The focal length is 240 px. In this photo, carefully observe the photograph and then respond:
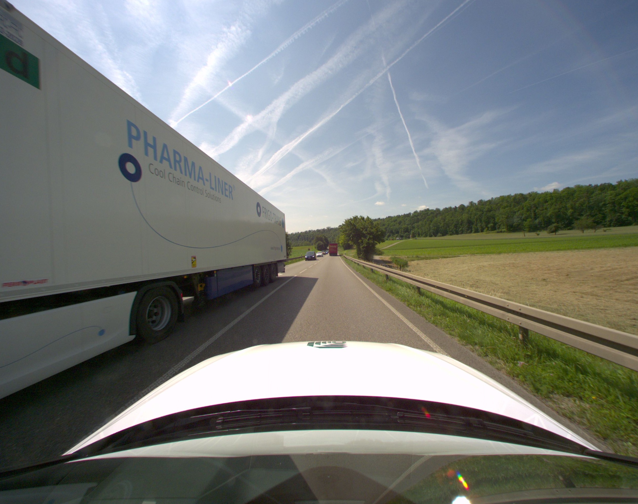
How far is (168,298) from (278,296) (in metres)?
3.97

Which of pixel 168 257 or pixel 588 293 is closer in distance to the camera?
pixel 168 257

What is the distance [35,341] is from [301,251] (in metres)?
49.8

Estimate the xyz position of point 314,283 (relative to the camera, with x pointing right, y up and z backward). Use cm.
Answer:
(-40, -156, -1144)

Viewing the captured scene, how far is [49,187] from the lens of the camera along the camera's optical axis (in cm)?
267

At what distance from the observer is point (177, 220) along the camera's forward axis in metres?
4.78

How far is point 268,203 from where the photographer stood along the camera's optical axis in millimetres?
11848

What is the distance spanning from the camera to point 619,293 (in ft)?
60.6

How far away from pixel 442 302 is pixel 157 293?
6395 millimetres

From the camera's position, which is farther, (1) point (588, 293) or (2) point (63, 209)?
(1) point (588, 293)

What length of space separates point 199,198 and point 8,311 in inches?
150

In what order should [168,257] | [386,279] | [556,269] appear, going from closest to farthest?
[168,257] → [386,279] → [556,269]

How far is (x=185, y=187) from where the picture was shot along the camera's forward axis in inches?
202

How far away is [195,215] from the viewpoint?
213 inches

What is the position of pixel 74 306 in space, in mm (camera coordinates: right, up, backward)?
(-3013, -670, -2888)

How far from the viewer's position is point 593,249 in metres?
71.5

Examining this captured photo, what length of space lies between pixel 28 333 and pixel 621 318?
2211 cm

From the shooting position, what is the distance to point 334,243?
2836 inches

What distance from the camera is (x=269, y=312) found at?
19.8 ft

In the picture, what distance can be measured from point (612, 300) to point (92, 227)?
27.8 meters

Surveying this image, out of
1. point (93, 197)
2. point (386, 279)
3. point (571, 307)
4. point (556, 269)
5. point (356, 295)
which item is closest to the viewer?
point (93, 197)

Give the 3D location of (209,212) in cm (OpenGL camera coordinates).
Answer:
(-290, 97, -604)

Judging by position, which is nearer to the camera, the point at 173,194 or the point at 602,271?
the point at 173,194
